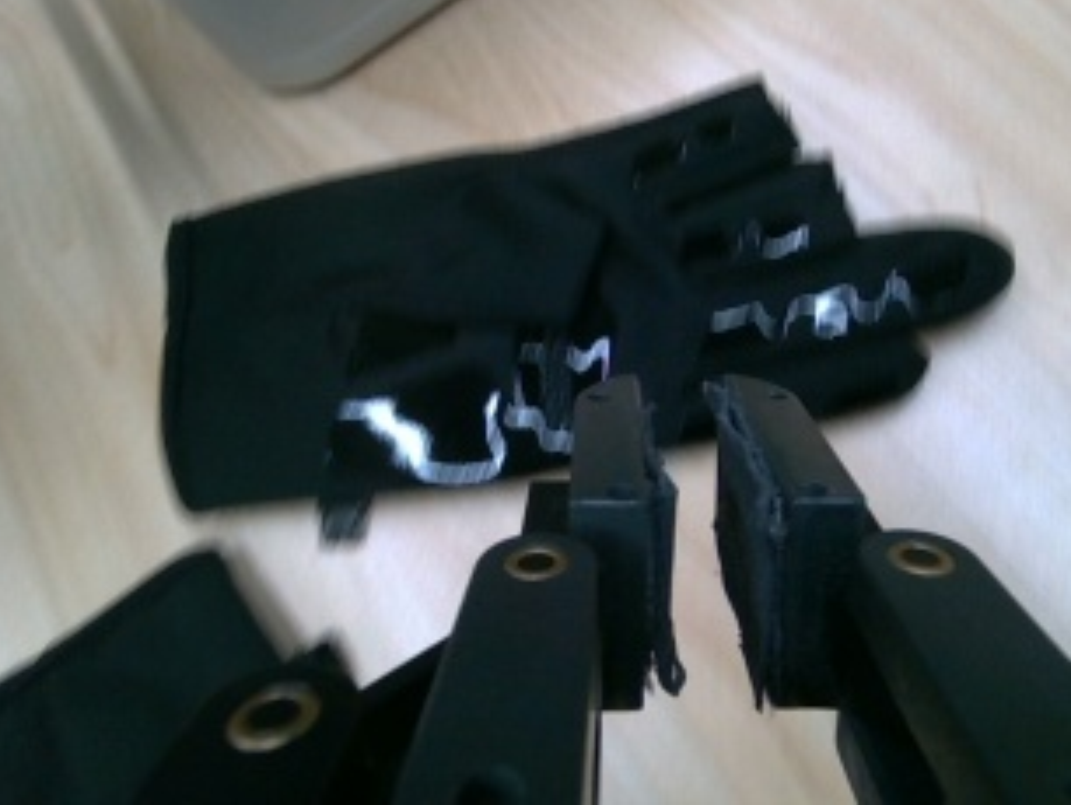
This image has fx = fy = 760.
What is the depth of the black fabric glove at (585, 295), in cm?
19.8
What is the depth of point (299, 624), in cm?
19.3
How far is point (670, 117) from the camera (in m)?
0.21
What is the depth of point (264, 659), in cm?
18.2
